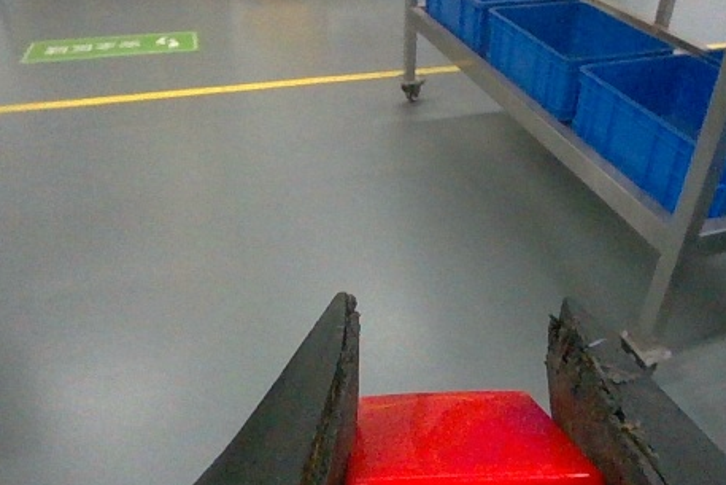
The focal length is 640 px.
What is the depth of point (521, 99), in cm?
168.2
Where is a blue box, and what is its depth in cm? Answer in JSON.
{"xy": [545, 70], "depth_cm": 159.6}
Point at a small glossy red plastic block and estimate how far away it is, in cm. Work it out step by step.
Location: (432, 452)
Edges: (348, 469), (594, 469)
Apparent size = 594 - 348 = 246 px
Physical size ≈ 3.1 cm
Depth = focal length × physical size / apparent size = 640 × 3.1 / 246 = 8.1 cm
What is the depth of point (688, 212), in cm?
113.7
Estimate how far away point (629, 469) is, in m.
0.070
